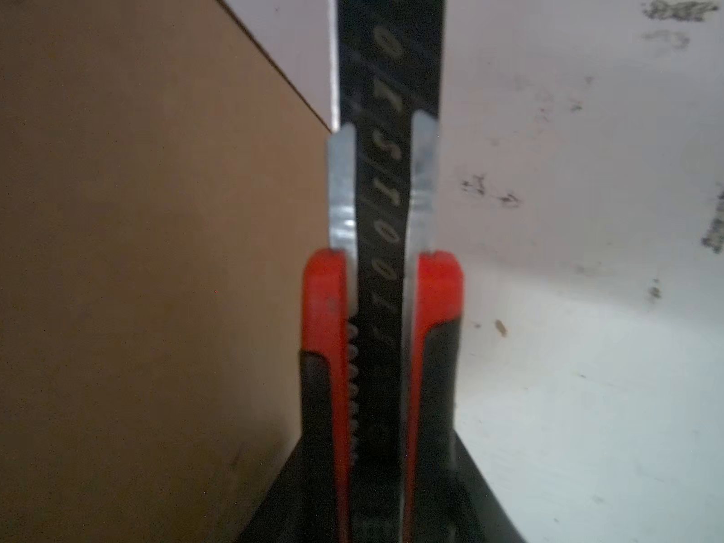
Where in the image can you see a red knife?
(379,282)

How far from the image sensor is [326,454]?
61 millimetres

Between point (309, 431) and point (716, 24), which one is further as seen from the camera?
point (716, 24)

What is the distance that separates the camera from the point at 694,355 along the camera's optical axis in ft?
0.47

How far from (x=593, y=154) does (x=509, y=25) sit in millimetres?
78

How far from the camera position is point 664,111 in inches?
5.53

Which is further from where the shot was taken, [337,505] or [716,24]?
[716,24]

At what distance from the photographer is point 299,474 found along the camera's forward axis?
7.4 centimetres

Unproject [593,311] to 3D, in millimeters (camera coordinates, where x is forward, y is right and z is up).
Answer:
(153, 122, -20)

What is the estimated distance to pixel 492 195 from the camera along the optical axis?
161 millimetres

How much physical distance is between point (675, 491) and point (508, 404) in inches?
3.59

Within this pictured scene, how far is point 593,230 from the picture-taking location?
0.495 ft

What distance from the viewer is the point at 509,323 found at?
0.536 ft

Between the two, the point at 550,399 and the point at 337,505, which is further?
the point at 550,399

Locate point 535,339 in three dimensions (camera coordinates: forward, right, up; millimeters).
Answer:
(161, 95, -34)

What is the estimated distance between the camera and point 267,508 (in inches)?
2.59

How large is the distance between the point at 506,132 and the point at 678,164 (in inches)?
3.31
